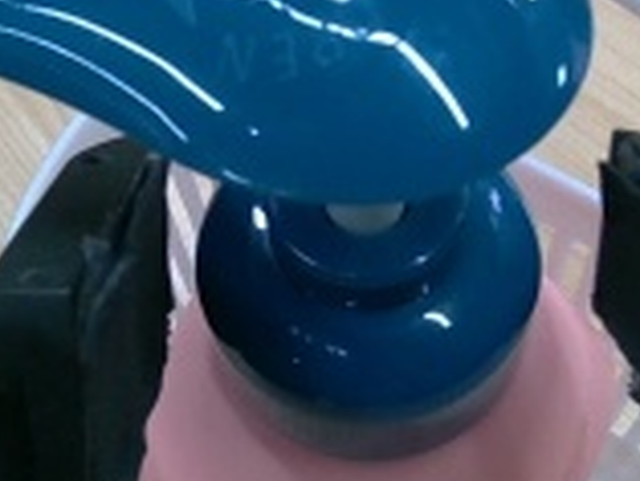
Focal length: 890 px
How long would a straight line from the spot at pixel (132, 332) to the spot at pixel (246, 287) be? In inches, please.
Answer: approximately 0.4 in
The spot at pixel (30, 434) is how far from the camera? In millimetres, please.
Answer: approximately 72 mm
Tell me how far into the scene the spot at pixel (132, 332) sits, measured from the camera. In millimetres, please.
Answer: approximately 81 mm
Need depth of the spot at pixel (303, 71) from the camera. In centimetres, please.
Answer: approximately 5.4 cm
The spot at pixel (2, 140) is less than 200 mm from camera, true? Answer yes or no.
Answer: no
